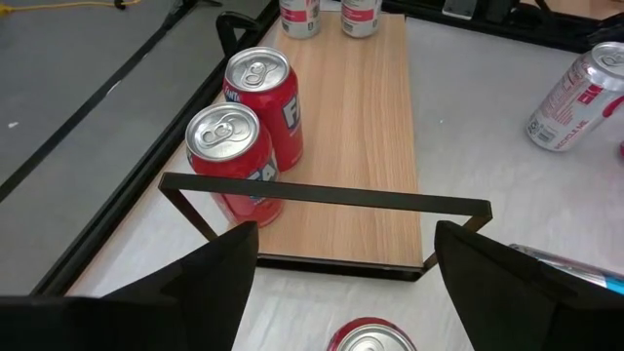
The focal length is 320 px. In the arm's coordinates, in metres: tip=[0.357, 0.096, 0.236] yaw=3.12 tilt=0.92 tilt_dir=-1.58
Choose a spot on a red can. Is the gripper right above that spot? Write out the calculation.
Red can: at (260, 77)
Where the gripper would land: (330, 330)
Gap right in the picture ~ -0.056 m
Gap up in the picture ~ 0.163 m
Picture right, in the arm's axes = (cos(yaw), sin(yaw)) = (cos(3.12), sin(3.12)) = (-1.000, 0.022)
Picture up, in the arm's axes = (-sin(yaw), cos(yaw)) = (-0.022, -1.000)
Move = gap right * picture right + gap up * picture up = -0.056 * (-1.000, 0.022) + 0.163 * (-0.022, -1.000) = (0.052, -0.164) m
Target = tip + move = (0.357, 0.096) + (0.052, -0.164) = (0.409, -0.068) m
Length of the move = sqrt(0.052**2 + (-0.164)**2) = 0.172 m
Lined up (within 0.02 m)? 0.172 >= 0.02, so no
